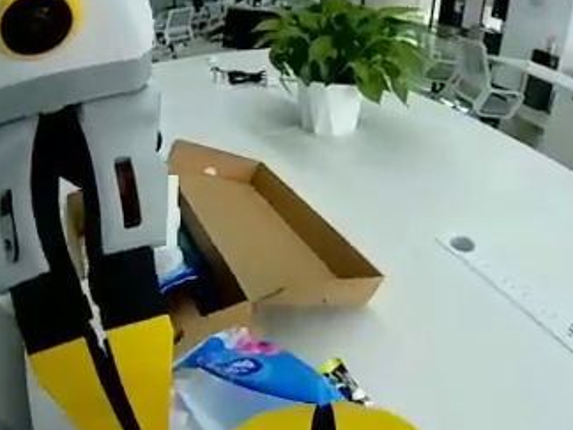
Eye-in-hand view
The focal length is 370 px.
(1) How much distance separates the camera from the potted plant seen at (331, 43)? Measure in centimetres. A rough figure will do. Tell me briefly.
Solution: From the viewpoint of this photo, the potted plant seen at (331, 43) is 71 centimetres away.
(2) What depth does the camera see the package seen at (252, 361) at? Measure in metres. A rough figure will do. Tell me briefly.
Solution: Relative to the camera, the package seen at (252, 361) sits at a depth of 0.14 metres.
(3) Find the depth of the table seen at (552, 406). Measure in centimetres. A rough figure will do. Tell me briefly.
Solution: The table seen at (552, 406) appears at a camera distance of 28 centimetres.
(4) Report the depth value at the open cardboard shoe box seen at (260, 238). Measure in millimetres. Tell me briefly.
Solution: The depth of the open cardboard shoe box seen at (260, 238) is 443 millimetres.
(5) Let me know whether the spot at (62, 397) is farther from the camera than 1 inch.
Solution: Yes.
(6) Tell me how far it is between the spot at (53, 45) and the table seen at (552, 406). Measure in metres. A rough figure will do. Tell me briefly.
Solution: The distance of the spot at (53, 45) from the table seen at (552, 406) is about 0.47 metres.
